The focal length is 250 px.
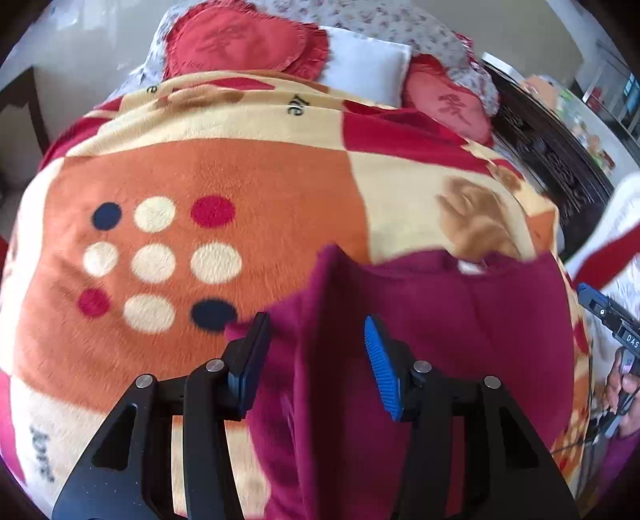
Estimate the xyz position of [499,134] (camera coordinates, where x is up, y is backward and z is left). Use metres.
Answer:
(0.650, -0.873, -0.936)

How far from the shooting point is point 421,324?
161mm

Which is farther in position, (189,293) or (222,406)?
(189,293)

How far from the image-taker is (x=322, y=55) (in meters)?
0.45

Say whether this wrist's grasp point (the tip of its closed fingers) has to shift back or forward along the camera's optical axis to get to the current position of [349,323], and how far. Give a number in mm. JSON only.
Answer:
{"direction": "forward", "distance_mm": 21}

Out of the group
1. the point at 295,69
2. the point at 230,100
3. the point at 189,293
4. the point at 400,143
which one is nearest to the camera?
the point at 189,293

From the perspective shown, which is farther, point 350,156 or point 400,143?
point 400,143

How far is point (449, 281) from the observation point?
0.594 feet

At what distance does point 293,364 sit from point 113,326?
138 mm

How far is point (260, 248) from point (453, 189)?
8.99 inches

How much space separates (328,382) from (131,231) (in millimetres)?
185

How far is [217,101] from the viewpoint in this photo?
216 mm

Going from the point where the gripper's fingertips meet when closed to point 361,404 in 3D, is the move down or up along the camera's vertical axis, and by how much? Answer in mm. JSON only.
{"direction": "down", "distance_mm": 52}

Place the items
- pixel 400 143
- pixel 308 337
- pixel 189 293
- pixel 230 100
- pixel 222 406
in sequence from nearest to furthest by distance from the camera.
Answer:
pixel 222 406 < pixel 308 337 < pixel 189 293 < pixel 230 100 < pixel 400 143

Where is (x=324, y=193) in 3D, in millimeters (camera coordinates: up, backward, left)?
(58, -202, -7)

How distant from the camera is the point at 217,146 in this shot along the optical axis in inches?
7.75

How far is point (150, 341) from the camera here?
0.461 ft

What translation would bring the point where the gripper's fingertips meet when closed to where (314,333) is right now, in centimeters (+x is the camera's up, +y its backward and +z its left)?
(-0.7, -0.8, 0.1)

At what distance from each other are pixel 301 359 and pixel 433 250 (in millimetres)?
140

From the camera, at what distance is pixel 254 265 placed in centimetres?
17.8

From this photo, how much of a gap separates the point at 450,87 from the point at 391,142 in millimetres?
674

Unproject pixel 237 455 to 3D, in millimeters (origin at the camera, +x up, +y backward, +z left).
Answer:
(-133, -124, 55)

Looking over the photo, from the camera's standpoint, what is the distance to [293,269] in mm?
182

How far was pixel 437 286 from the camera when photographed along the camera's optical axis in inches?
7.03

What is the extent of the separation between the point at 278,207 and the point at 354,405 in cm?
15.2

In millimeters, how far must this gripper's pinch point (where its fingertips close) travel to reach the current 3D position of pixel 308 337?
11
